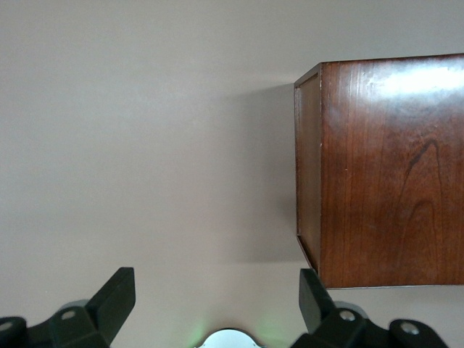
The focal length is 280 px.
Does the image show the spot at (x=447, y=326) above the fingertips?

no

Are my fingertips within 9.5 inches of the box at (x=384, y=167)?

no

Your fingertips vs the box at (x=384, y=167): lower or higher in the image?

lower

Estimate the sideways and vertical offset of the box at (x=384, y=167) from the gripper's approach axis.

8.9 inches right, 2.2 inches up

